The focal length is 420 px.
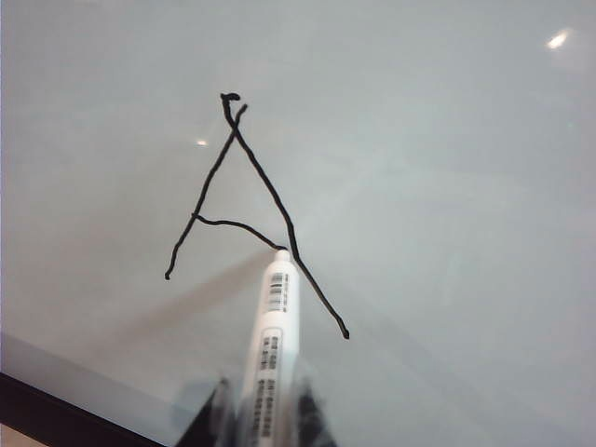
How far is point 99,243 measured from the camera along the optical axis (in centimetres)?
25.3

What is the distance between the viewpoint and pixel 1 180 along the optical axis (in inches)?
10.37

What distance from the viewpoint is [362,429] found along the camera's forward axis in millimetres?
227
